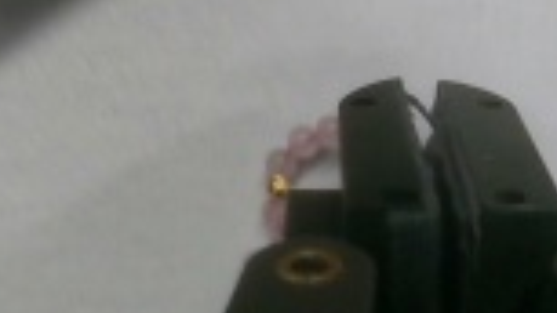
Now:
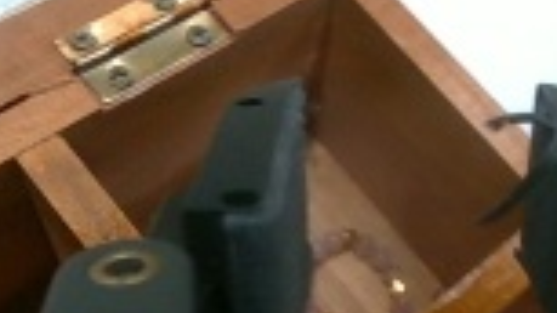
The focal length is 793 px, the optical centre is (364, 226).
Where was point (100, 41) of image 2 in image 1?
out of view
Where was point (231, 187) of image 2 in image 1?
on the gripper
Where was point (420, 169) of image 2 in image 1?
out of view
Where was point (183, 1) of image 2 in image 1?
out of view
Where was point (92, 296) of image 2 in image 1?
on the gripper
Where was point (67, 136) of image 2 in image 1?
out of view
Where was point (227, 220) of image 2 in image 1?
on the gripper
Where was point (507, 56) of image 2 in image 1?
out of view
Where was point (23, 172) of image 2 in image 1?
out of view
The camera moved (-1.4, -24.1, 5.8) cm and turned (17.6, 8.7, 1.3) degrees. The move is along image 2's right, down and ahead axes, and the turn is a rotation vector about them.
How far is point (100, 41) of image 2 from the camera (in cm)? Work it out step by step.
In image 1: out of view, so can't triangulate
Depth ≈ 12.9 cm
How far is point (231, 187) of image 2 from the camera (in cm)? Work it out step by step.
In image 1: it moves with the camera, so can't triangulate
Depth ≈ 8.3 cm
